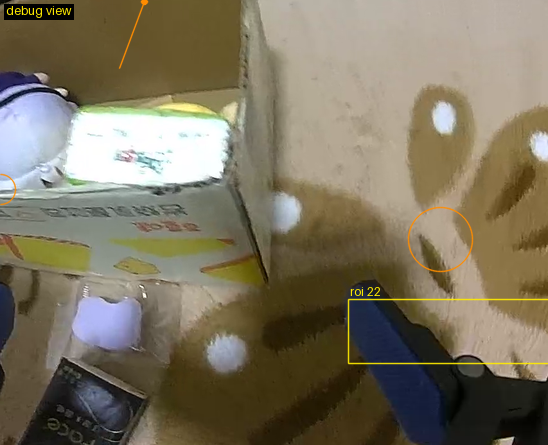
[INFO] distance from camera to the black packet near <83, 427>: 16 cm
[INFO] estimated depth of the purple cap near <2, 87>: 19 cm
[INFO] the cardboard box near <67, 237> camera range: 16 cm
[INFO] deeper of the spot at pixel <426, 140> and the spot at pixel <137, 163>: the spot at pixel <426, 140>
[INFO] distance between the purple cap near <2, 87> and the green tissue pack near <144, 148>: 16 cm
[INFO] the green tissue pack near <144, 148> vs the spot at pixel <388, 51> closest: the green tissue pack near <144, 148>
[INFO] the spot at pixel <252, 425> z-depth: 18 cm
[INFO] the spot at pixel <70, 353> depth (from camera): 20 cm
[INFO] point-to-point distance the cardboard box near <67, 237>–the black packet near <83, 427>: 10 cm
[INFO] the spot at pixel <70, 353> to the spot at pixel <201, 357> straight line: 8 cm
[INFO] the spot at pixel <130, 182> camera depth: 12 cm
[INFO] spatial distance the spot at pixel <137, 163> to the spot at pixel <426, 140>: 19 cm
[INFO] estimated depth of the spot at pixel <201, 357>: 20 cm
